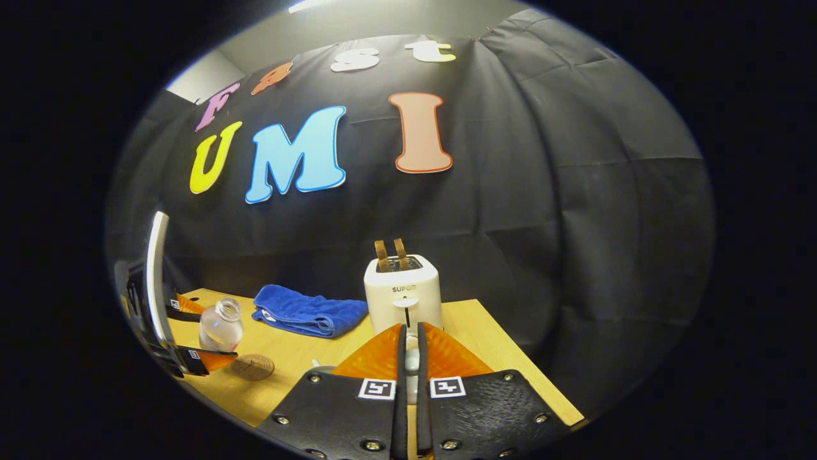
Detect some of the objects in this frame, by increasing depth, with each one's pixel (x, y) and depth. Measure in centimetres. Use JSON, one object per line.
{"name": "white toaster", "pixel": [410, 296], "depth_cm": 29.1}
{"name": "blue towel", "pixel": [280, 307], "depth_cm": 43.9}
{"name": "colorful letter cutout", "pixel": [315, 142], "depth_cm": 48.9}
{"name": "colorful letter cutout", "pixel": [422, 151], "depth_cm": 52.7}

